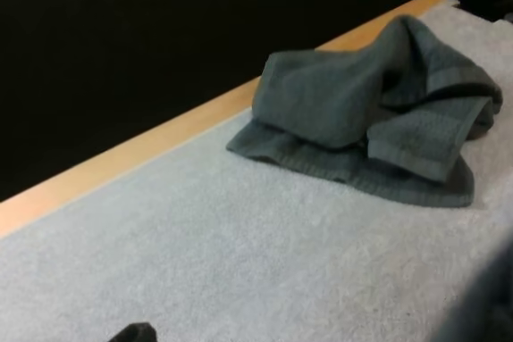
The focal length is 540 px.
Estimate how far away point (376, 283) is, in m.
0.469
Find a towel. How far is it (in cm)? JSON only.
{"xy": [378, 118], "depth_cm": 55.3}
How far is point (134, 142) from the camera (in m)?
0.650
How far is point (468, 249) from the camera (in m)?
0.481
